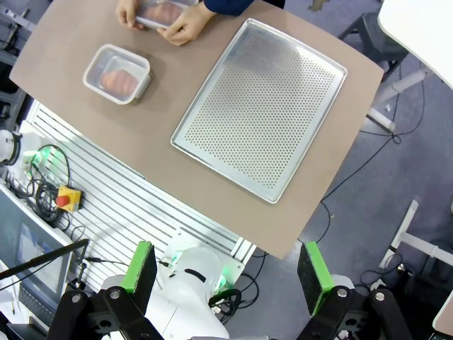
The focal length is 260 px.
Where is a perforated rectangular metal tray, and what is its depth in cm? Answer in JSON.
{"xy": [259, 108], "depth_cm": 62.5}
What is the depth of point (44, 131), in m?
0.833
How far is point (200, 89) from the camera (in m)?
0.625
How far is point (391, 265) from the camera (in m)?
1.422
